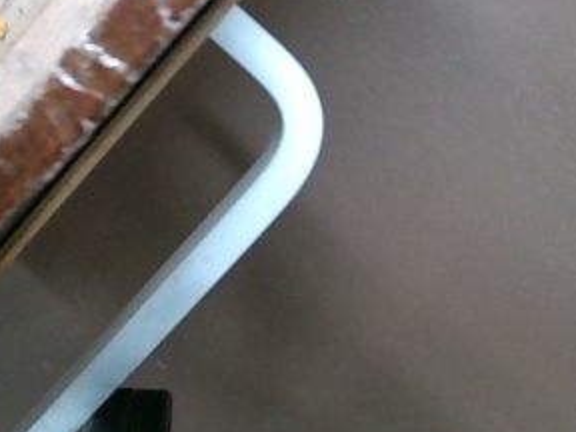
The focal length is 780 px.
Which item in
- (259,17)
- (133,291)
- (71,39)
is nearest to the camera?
(71,39)

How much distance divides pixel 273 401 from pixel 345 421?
0.028 metres

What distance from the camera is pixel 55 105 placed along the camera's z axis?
11.6 centimetres

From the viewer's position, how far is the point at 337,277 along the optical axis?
0.957ft

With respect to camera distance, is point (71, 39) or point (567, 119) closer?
point (71, 39)

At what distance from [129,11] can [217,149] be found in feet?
0.547

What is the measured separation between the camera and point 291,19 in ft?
0.888

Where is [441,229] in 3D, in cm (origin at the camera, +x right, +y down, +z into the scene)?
(5.4, 0.4, 29.0)

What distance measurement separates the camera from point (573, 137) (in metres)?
0.285

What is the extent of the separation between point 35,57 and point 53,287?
0.187 meters

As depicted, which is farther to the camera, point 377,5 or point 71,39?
point 377,5

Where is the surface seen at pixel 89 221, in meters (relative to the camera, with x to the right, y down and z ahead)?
(-0.074, 0.002, 0.282)

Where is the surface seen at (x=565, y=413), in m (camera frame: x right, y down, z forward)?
(0.100, 0.071, 0.307)

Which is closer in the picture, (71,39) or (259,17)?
(71,39)

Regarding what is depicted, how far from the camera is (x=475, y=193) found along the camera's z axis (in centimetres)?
28.7

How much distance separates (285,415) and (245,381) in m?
0.020

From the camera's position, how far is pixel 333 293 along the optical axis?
293 mm

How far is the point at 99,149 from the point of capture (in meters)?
0.144

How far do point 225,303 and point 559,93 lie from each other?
140 mm

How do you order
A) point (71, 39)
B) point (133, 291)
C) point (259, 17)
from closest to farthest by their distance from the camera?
point (71, 39) → point (259, 17) → point (133, 291)

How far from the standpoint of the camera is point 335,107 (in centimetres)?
27.8

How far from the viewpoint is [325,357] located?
0.298 meters

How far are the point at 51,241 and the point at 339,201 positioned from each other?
10.7 cm
